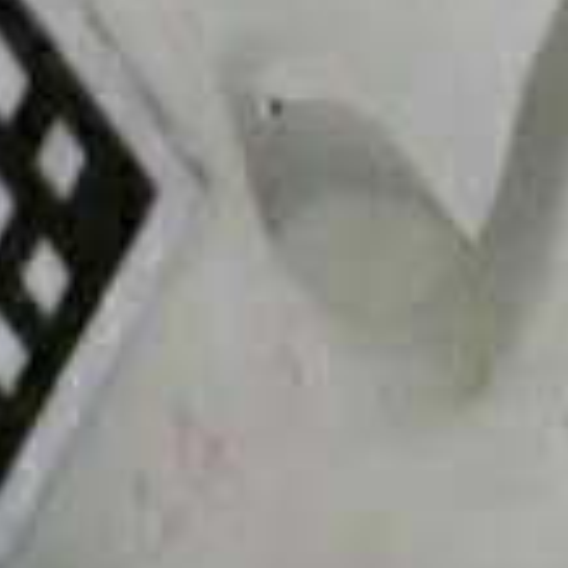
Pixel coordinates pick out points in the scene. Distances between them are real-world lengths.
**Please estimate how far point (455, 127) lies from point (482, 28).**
Point (455, 127) and point (482, 28) sit about 1.1 centimeters from each other.

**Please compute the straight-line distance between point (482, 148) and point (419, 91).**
The actual distance between point (482, 148) and point (419, 91) is close to 1.3 centimeters.

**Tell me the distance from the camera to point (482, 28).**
Point (482, 28) is at a depth of 14.4 centimeters.

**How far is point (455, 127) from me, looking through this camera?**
Point (455, 127) has a depth from the camera of 14.7 centimeters.

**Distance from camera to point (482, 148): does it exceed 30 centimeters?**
No

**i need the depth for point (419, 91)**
The image puts point (419, 91) at a depth of 14.6 centimeters.

